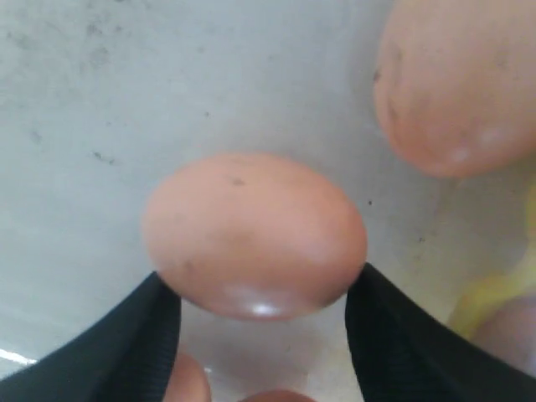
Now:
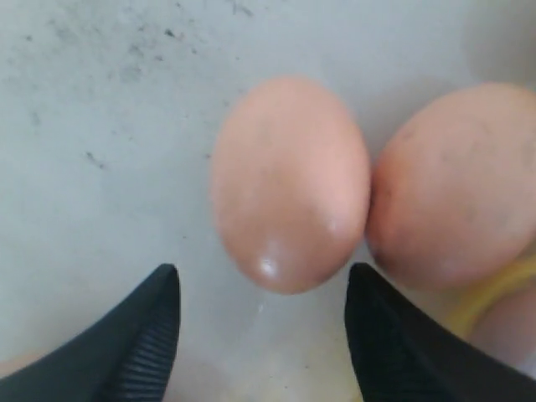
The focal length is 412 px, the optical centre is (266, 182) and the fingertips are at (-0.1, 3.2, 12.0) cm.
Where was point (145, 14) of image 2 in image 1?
out of view
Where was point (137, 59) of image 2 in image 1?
[99, 39]
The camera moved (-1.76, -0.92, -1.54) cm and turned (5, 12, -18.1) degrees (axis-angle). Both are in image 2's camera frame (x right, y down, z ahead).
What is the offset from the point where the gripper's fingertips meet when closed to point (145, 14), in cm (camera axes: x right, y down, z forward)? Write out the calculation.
Same point in image 1: out of view, so can't triangulate
Depth ≈ 11.9 cm
Right of the camera = (x - centre x) × depth / focal length = (145 - 266) × 11.9 / 412 = -3.5 cm
Down from the camera = (y - centre y) × depth / focal length = (14 - 182) × 11.9 / 412 = -4.9 cm
From the fingertips = (right, down, depth) - fingertips = (-3.5, -4.9, 11.9) - (-0.1, 3.2, 12.0) = (-3.4, -8.1, -0.1) cm
Would closing now pinch that exact spot? no
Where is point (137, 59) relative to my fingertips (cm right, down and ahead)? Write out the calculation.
Same point in image 1: (99, 39)
Lens distortion: small
Corrected for the turn = (99, 39) rotated by (-5, -12, 18.1) degrees = (51, 4)
Shift in x = 51 - 137 = -86 px
Pixels from centre = 51 - 266 = -215 px
Depth = (focal length × move right - pixels from centre × move ahead) / shift = (412 × (-1.76) - (-215) × (-1.54)) / (-86) = (-725.12 - 331.1) / (-86) = -1056.22 / (-86) = 12.3 cm
Right of the camera = (x - centre x) × depth / focal length = (137 - 266) × 12.3 / 412 = -3.9 cm
Down from the camera = (y - centre y) × depth / focal length = (59 - 182) × 12.3 / 412 = -3.7 cm
From the fingertips = (right, down, depth) - fingertips = (-3.9, -3.7, 12.3) - (-0.1, 3.2, 12.0) = (-3.8, -6.9, 0.3) cm
Would closing now pinch that exact spot? no
